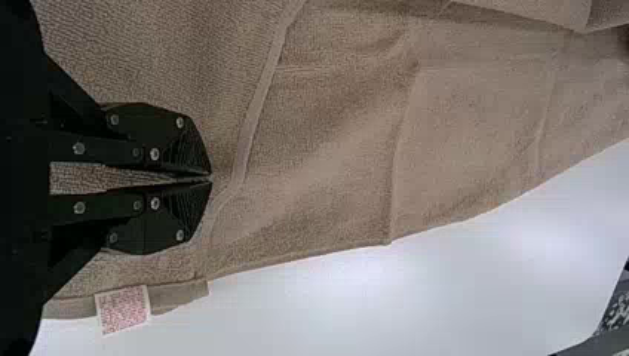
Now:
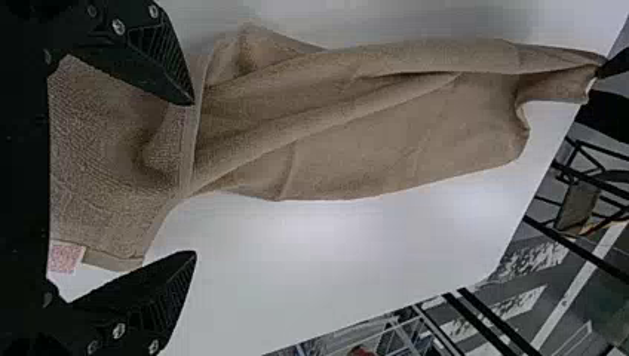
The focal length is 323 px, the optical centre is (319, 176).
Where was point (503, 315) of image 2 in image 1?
out of view
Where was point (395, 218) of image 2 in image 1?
[460, 259]
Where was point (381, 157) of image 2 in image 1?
[437, 177]
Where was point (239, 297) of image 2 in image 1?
out of view
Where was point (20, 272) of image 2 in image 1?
on the gripper
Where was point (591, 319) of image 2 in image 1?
out of view
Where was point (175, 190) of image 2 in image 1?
moved
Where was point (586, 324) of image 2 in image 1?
out of view
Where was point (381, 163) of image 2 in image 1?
[437, 185]
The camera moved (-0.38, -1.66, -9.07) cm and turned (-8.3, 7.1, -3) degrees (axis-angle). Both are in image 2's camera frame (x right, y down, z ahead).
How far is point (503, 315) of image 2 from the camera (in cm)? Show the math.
Match in image 1: out of view, so can't triangulate
Depth ~ 352.2 cm
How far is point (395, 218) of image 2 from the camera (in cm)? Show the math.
Match in image 1: (460, 259)
Lens distortion: small
Corrected for the turn = (460, 259) rotated by (8.3, -7.1, 3) degrees = (409, 214)
Shift in x = 409 - 395 = 14 px
Pixels from centre = 409 - 319 = 90 px
Depth = (focal length * move right - pixels from centre * move ahead) / shift = (323 * (-0.38) - 90 * (-9.07)) / 14 = (-122.74 - (-816.3)) / 14 = 693.56 / 14 = 49.5 cm
